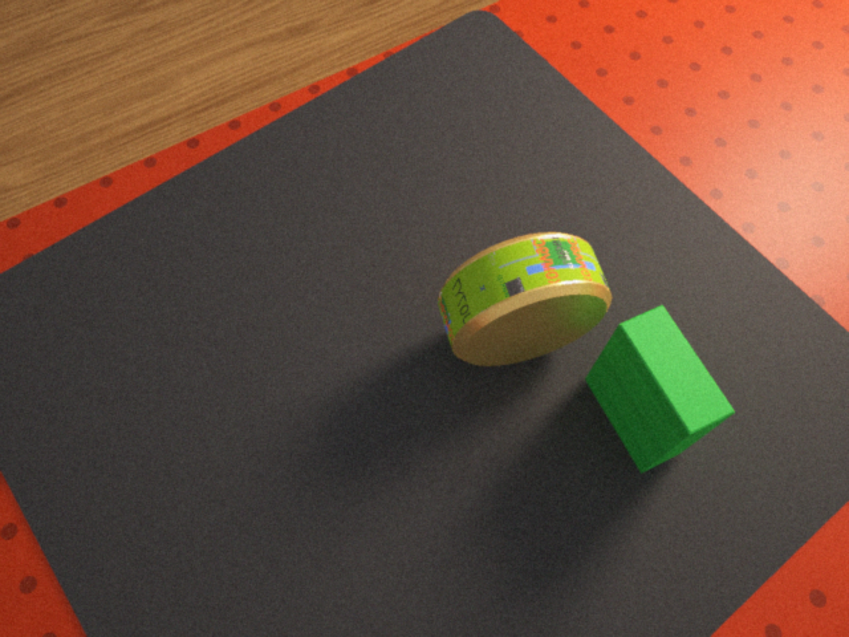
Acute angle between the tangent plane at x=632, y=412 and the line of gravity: 0°
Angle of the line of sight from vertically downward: 25°
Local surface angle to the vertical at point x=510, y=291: 69°
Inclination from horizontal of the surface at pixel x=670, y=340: 0°
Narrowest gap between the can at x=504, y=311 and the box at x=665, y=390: 1.6 centimetres
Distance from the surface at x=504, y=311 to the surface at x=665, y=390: 7.9 centimetres
